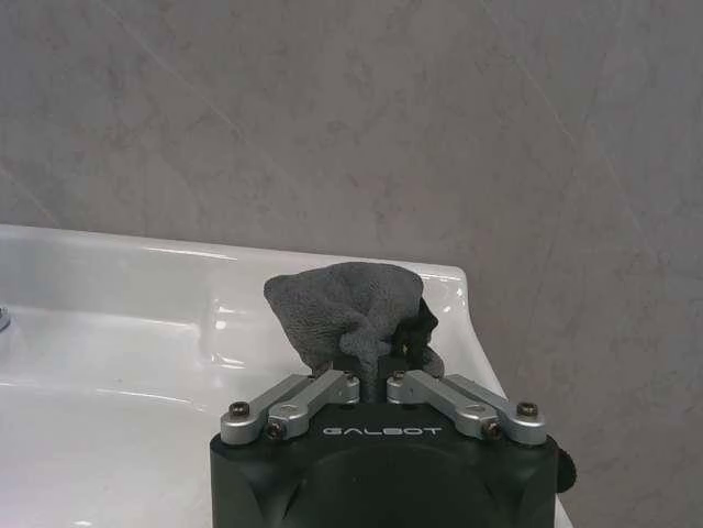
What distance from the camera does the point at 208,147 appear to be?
1.128 ft

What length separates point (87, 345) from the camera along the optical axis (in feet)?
1.10

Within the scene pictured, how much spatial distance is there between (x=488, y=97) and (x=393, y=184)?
0.321 ft

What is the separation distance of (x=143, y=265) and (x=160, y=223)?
0.128 ft

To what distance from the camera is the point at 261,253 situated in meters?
0.37

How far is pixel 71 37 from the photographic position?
31.4 centimetres

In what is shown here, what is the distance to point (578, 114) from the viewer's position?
1.091 ft

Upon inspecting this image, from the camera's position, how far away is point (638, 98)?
327mm

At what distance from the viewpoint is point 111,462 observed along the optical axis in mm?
265

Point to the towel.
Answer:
(347, 308)

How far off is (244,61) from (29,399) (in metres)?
0.28

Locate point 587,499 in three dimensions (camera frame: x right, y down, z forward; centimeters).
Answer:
(28.2, 27.1, 49.2)

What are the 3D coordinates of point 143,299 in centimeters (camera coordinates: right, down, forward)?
(-17.2, 2.8, 36.3)

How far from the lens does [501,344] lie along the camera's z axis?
16.27 inches

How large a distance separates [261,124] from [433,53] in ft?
0.46

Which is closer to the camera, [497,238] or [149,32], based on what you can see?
[149,32]

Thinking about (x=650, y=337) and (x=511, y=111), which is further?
(x=650, y=337)

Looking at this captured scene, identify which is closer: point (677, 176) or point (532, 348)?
point (677, 176)
